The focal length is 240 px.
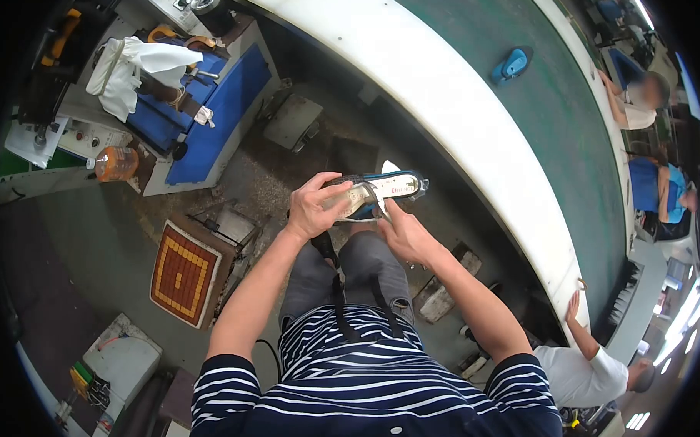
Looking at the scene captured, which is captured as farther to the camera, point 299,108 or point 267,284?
point 299,108

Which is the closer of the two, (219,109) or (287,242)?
(287,242)

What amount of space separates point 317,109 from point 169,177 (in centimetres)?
69.9

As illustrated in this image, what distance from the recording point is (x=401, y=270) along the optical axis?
0.71 metres

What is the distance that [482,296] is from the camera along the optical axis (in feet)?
1.05

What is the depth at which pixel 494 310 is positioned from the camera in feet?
1.01

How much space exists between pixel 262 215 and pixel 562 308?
166.8 cm

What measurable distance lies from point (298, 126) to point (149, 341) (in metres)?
2.00

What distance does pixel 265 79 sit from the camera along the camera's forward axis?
0.84 meters

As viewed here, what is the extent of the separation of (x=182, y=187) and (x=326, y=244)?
78.1 centimetres

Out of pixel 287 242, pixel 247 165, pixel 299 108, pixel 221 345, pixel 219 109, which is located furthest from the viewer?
pixel 247 165

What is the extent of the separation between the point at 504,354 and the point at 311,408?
312 mm

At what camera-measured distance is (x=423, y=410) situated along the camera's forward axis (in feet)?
0.61

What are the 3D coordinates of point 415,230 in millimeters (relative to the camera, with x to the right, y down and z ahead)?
(108, 19, 383)

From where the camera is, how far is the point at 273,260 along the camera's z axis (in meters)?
0.39

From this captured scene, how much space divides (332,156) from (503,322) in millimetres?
1096

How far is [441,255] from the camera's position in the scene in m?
0.36

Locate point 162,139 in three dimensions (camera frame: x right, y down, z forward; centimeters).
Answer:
(-57.2, -24.1, 52.0)

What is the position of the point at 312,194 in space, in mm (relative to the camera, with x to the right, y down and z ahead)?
(-64, -40, 397)

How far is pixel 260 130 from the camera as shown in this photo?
1.10 metres

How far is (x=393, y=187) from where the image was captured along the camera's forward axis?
0.47 m

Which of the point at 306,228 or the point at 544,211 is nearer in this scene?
the point at 306,228

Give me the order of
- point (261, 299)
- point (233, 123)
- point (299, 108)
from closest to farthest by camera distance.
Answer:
point (261, 299), point (233, 123), point (299, 108)
